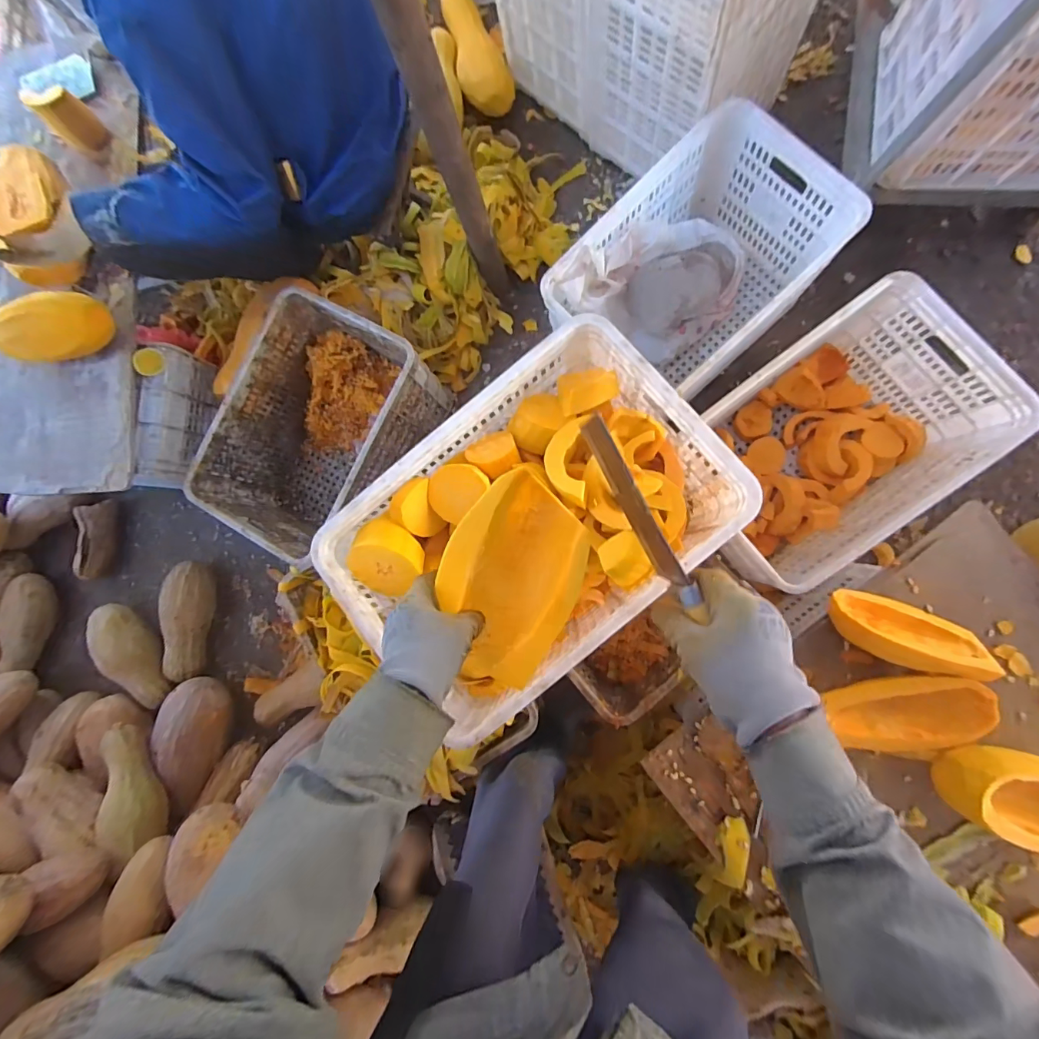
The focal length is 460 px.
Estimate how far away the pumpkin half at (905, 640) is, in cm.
71.0
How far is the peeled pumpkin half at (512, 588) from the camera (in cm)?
47.2
